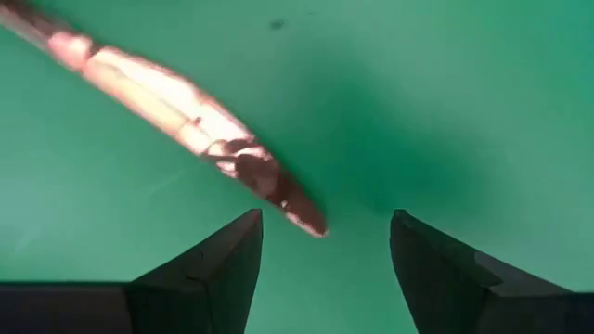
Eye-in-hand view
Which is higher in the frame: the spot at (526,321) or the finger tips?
the finger tips
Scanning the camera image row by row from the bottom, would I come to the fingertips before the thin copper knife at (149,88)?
yep
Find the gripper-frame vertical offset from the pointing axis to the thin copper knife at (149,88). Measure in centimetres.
up: 4.4
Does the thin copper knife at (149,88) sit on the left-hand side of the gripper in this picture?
yep
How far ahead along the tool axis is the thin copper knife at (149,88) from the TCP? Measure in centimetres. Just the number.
2.4
